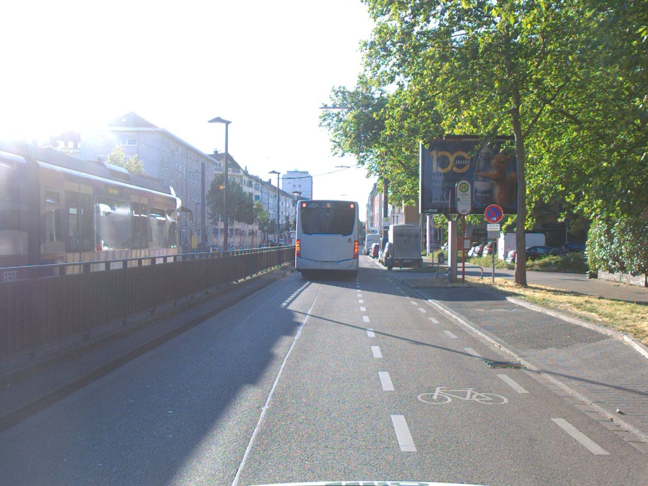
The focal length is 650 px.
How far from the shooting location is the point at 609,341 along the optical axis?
997 centimetres

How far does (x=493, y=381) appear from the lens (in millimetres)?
7338

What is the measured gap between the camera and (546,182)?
80.3 feet

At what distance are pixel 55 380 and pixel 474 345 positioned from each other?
6.01 meters

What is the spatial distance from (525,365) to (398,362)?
162 centimetres

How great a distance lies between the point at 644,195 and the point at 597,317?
747cm

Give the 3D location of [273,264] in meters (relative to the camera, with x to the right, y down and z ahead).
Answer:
(-2.21, 0.89, 29.06)

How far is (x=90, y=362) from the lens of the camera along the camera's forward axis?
7537 mm

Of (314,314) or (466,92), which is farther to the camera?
(466,92)

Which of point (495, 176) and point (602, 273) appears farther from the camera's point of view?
point (602, 273)

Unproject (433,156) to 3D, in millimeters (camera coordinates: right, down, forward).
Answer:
(4167, -3111, 24646)

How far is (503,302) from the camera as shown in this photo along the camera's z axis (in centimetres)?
1651

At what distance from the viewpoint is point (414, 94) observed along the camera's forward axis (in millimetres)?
23159

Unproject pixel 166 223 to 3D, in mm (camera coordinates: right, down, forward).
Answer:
(-5121, -596, 21376)

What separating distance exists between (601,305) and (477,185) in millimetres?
10738

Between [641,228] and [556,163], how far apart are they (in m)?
4.00

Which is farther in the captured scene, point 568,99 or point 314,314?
point 568,99

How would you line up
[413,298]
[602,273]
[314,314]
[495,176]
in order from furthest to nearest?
1. [602,273]
2. [495,176]
3. [413,298]
4. [314,314]

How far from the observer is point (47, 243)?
1299 cm

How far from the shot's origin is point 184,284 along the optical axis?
43.2ft

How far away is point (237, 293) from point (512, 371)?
10.5 meters

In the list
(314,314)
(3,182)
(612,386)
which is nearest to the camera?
(612,386)

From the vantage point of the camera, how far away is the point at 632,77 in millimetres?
14083
